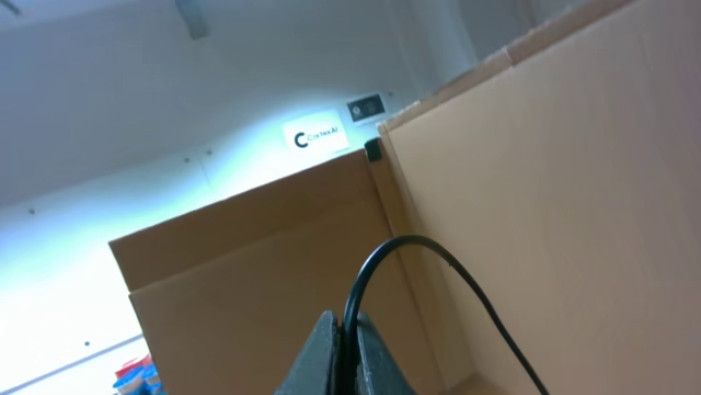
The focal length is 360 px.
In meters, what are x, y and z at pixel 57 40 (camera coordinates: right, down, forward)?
(-1.785, -0.963, 2.169)

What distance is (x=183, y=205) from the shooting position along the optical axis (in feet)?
7.441

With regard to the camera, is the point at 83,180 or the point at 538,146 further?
the point at 83,180

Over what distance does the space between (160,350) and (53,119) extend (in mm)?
2017

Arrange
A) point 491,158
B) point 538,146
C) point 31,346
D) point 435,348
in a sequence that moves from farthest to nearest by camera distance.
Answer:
point 31,346 > point 435,348 > point 491,158 > point 538,146

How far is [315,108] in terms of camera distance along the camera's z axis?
251.0cm

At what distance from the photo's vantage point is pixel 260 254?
0.948 meters

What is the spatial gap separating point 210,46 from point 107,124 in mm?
822

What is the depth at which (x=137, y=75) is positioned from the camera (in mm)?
2256

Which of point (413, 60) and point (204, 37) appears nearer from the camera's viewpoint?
point (204, 37)

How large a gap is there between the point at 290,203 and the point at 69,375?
2054mm

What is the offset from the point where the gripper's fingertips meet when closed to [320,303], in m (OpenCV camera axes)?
(-0.073, 0.258, 0.880)

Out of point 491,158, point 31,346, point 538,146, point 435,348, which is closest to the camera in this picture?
point 538,146

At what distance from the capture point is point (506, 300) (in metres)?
0.805

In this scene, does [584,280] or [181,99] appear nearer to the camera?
[584,280]

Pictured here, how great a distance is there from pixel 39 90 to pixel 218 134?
41.55 inches

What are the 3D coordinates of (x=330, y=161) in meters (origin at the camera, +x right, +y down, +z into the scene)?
(-0.048, -0.099, 1.026)

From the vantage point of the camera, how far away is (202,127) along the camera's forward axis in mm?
2326

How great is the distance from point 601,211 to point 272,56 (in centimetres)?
235.8

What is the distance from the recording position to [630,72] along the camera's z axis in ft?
1.416

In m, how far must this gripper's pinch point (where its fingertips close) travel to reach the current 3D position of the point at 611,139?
0.534

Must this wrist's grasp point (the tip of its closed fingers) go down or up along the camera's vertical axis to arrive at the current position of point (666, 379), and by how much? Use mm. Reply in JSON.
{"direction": "down", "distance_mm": 231}

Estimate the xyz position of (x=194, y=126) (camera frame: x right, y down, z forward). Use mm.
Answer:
(-998, -455, 2315)

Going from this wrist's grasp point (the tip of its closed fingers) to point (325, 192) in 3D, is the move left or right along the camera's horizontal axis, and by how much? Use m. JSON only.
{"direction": "left", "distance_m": 0.060}

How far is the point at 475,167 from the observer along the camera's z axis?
0.750 m

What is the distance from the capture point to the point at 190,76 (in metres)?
2.330

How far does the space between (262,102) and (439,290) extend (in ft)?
6.082
